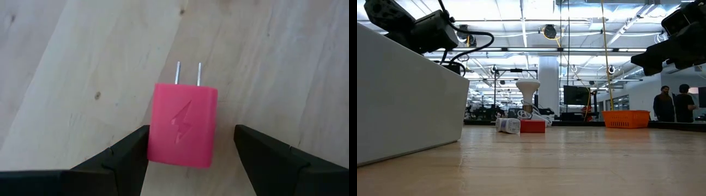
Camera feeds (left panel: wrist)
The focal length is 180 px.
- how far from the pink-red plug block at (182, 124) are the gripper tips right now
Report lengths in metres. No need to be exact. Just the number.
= 0.03
